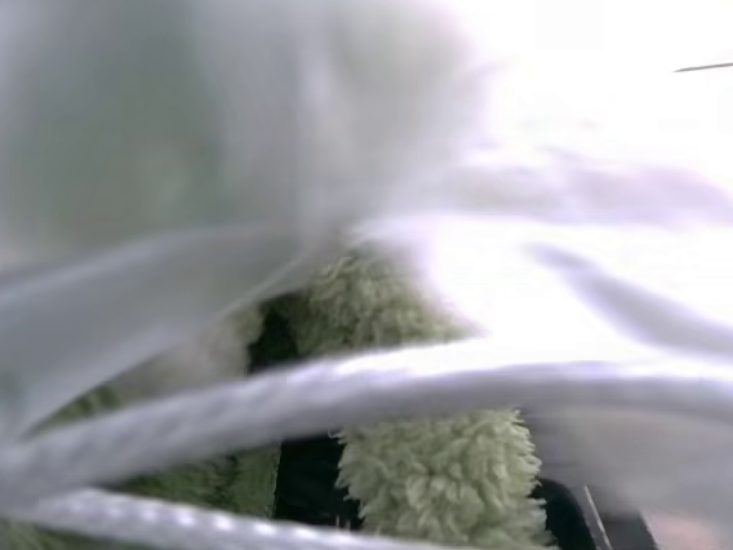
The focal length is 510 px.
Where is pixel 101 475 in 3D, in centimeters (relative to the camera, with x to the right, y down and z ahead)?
(-6.0, 4.6, 11.3)

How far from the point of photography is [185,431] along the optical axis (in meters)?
0.09

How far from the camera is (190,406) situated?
98mm

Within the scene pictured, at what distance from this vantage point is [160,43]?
118 millimetres

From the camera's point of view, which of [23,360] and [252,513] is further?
[23,360]

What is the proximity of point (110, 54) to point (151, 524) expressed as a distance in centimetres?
10.7

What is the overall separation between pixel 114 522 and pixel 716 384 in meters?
0.15

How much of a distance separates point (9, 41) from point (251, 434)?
0.12 m

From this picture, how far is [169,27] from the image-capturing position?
4.68 inches

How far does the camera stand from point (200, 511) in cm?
9.3

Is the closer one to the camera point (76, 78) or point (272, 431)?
point (272, 431)

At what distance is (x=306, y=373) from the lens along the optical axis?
104 millimetres

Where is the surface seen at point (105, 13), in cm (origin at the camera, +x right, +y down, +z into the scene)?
(-6.4, -6.4, 12.3)

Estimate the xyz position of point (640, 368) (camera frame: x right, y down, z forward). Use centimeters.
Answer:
(7.0, 2.4, 13.0)

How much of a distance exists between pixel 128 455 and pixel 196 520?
0.02 meters

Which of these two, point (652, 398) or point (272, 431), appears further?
point (652, 398)

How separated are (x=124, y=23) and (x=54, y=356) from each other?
0.09 meters

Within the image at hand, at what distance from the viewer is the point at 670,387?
0.13m

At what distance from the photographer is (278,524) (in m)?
0.09

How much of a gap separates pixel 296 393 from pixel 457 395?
0.04 meters

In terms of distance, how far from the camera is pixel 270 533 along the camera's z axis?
90mm
